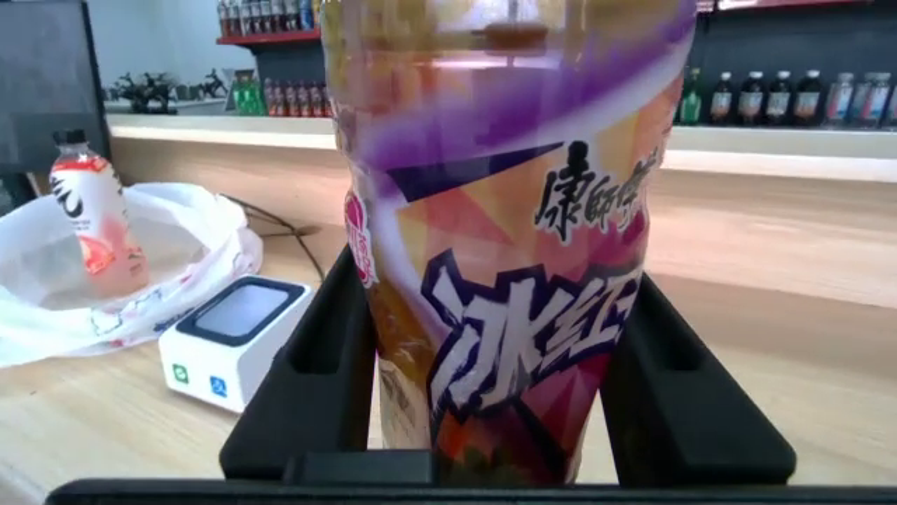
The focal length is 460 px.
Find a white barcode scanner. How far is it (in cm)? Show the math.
Pixel: (222, 342)
Endpoints: (189, 394), (261, 277)
Size in the image = √((261 - 189)² + (394 - 277)²) = 137 px
True size ≈ 12.3 cm
Distance = focal length × true size / size in the image = 460 × 12.3 / 137 = 41.3 cm
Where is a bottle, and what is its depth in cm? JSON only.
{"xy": [86, 184], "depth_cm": 54.1}
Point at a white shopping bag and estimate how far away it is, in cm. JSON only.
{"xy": [198, 240], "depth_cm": 67.0}
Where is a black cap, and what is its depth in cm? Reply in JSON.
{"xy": [70, 138], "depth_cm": 53.8}
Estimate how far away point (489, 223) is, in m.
0.07
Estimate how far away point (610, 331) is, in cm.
8.2
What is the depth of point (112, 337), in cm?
46.6
